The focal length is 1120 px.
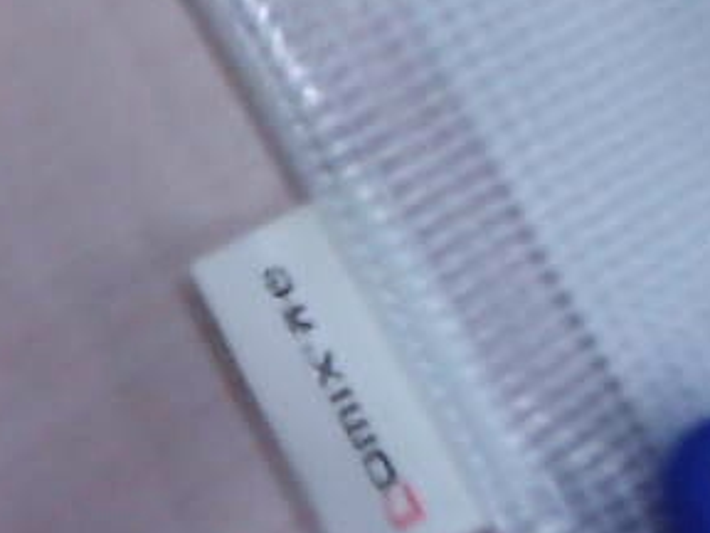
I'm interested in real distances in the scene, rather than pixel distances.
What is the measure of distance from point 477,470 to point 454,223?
0.03m

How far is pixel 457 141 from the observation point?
0.13m

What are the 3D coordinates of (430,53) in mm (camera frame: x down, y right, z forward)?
(-24, 8, 127)

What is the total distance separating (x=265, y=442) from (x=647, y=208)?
0.05 m

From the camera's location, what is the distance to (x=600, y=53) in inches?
5.10

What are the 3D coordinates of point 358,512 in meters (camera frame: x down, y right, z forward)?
(0.027, 0.001, 0.129)

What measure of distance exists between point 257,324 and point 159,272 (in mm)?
12

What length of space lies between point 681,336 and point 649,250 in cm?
1.1

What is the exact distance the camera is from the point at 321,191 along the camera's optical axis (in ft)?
0.41

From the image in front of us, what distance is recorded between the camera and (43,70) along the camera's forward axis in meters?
0.12

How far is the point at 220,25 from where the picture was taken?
124 millimetres

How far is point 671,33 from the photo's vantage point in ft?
0.43

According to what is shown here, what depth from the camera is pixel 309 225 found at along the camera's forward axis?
0.13 metres

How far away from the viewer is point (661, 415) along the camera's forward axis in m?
0.13

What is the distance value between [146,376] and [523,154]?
0.05 m

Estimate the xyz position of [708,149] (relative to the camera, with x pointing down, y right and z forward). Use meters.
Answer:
(-0.014, 0.043, 0.132)

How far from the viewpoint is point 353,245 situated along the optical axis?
0.13m
